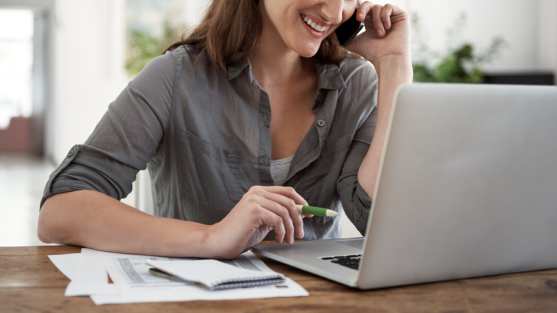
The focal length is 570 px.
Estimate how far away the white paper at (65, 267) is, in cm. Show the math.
Edges: (47, 255), (80, 255)
True span ≈ 4.7 cm
Apparent span = 80 - 47 = 33 px
Distance from the camera = focal length × true span / apparent span = 570 × 4.7 / 33 = 81.2 cm
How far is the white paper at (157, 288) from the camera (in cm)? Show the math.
Edges: (112, 279), (293, 280)
True span ≈ 22.4 cm
Apparent span = √((293 - 112)² + (280 - 279)²) = 181 px
Distance from the camera = focal length × true span / apparent span = 570 × 22.4 / 181 = 70.5 cm
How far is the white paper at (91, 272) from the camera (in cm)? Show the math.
Edges: (65, 292), (117, 292)
True span ≈ 6.6 cm
Apparent span = 117 - 65 = 52 px
Distance from the camera = focal length × true span / apparent span = 570 × 6.6 / 52 = 72.3 cm
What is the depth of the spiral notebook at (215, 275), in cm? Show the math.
Edges: (154, 274), (280, 275)
True span ≈ 16.4 cm
Apparent span = √((280 - 154)² + (275 - 274)²) = 126 px
Distance from the camera = focal length × true span / apparent span = 570 × 16.4 / 126 = 74.2 cm
